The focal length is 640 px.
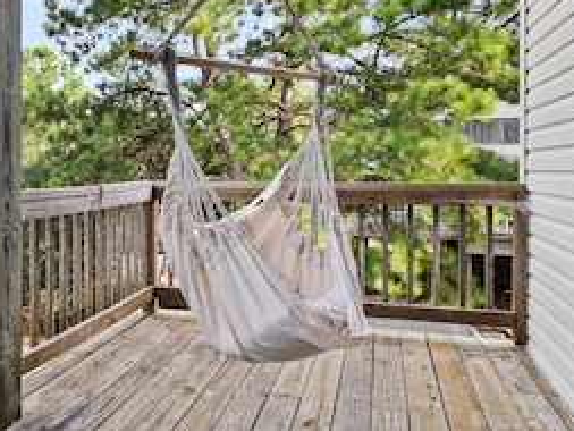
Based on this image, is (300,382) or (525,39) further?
(525,39)

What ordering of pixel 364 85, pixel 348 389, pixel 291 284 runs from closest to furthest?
1. pixel 291 284
2. pixel 348 389
3. pixel 364 85

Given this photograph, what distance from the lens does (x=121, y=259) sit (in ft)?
12.1

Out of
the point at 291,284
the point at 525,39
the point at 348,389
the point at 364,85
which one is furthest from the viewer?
the point at 364,85

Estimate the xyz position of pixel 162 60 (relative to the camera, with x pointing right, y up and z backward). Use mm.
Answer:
(-459, 569, -2259)

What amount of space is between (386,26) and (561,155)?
3.38 meters

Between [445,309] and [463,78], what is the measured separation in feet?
10.0

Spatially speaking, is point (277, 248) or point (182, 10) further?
point (182, 10)

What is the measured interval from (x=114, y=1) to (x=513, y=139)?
6205mm

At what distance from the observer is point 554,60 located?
3.17 meters

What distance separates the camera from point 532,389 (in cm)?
305

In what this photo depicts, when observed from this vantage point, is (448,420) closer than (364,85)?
Yes

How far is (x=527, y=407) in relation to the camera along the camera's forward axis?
2.81 metres

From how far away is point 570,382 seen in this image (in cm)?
285

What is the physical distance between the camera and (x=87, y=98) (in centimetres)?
713

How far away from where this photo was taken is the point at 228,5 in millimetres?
6882

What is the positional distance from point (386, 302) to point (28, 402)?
2.23 meters

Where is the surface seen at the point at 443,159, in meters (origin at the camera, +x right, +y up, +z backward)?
(1.27, 0.51, -6.00)

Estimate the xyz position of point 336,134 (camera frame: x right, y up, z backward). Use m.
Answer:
(0.42, 0.80, -6.47)

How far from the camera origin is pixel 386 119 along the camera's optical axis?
6236mm

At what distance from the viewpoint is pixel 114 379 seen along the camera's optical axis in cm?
273

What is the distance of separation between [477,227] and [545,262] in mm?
3078

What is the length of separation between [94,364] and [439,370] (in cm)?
158
